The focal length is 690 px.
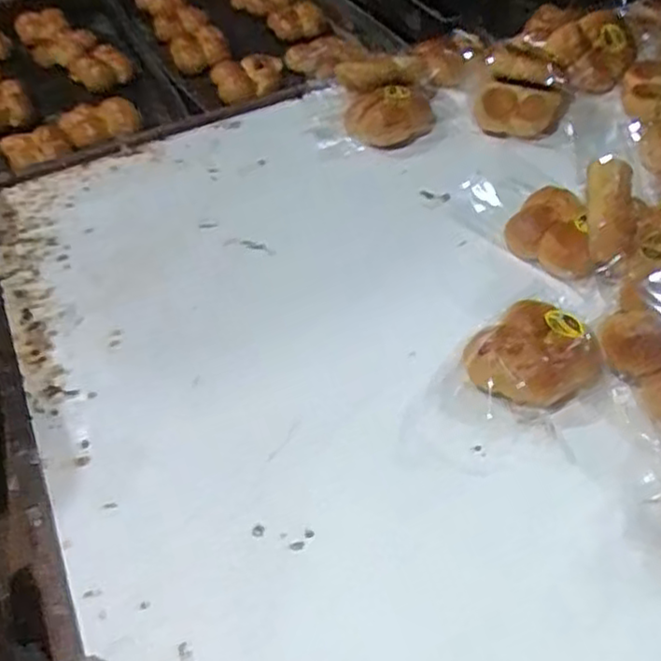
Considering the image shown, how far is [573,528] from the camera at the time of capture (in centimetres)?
55.7

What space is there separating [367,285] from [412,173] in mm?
214

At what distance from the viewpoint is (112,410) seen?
664 mm

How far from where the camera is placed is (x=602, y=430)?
602 mm

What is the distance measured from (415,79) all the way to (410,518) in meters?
0.632

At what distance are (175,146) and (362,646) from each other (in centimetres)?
71.4

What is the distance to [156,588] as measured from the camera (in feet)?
1.807

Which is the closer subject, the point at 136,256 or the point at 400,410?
the point at 400,410

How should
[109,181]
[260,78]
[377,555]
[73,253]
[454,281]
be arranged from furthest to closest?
[260,78], [109,181], [73,253], [454,281], [377,555]

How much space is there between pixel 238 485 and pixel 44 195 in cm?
51.8

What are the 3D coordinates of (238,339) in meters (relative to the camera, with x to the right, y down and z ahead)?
(-0.095, 0.009, 0.712)

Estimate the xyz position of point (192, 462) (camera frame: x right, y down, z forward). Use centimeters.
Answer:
(-12.6, 12.1, 62.8)

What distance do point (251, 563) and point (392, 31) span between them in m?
1.060

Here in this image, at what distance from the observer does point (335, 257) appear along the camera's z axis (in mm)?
776

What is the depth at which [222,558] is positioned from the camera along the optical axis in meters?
0.565

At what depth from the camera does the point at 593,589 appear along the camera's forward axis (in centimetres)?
52.2

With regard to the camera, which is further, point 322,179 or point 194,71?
point 194,71

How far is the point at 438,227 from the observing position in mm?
816

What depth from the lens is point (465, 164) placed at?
0.868m

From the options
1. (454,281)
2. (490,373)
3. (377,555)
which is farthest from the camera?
(454,281)

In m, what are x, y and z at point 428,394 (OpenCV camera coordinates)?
(0.092, 0.060, 0.647)

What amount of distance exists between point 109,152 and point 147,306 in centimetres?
32.4

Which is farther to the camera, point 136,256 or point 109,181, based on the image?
point 109,181
